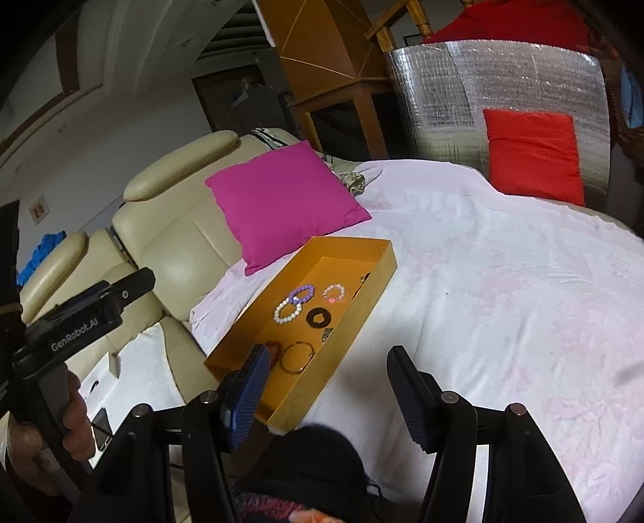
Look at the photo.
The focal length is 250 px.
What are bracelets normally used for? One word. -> Adornment
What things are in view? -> An open box with bracelets, a pink cushion, a red cushion, a cream leather sofa, a white cloth and black gripper parts are in view.
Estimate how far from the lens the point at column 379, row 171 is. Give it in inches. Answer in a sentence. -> In camera coordinates, the point at column 379, row 171 has a depth of 30.6 inches.
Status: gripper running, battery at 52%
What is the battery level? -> It's at 52%
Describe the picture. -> A tilted view of a room shows black gripper jaws facing an open box of bracelets on a white cloth, with cushions and a cream sofa nearby.
